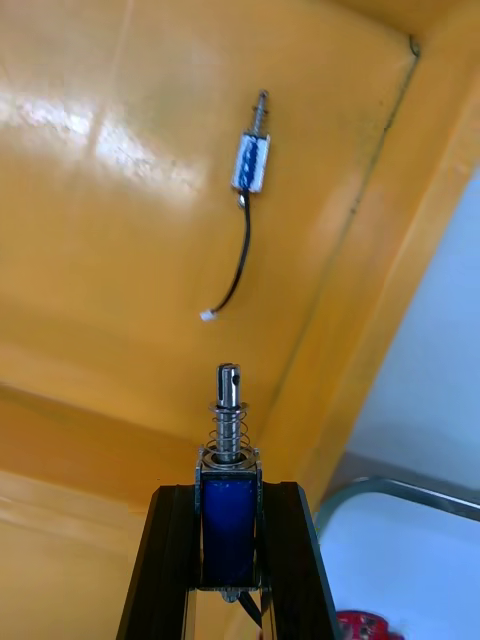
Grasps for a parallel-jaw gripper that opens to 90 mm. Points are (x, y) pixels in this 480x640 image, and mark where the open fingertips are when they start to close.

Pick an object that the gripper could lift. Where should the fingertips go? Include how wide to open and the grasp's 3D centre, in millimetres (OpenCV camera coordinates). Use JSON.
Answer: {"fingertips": [[214, 171], [277, 185]], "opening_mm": 36, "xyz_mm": [9, -74, 220]}

